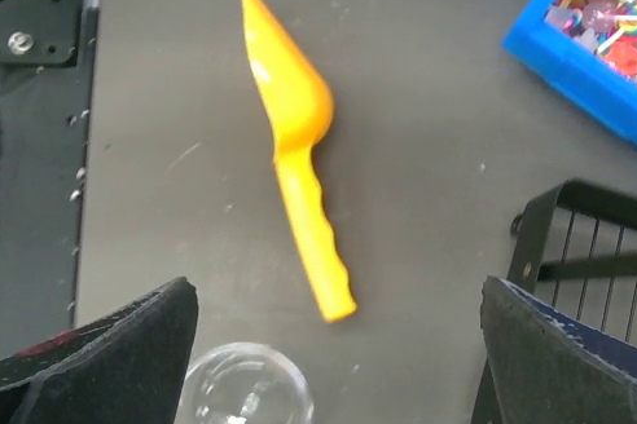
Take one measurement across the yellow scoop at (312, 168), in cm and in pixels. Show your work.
True span ≈ 19.9 cm
Opposite edges: (275, 18), (348, 315)
Span in pixels = √((348 - 275)² + (315 - 18)²) = 306 px
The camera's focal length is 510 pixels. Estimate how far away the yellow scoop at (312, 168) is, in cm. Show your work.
Depth = focal length × true span / span in pixels = 510 × 19.9 / 306 = 33.2 cm
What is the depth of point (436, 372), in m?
0.346
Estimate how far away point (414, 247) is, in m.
0.359
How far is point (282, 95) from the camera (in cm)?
31.9
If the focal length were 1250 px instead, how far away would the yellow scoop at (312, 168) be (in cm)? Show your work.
Depth = focal length × true span / span in pixels = 1250 × 19.9 / 306 = 81.3 cm
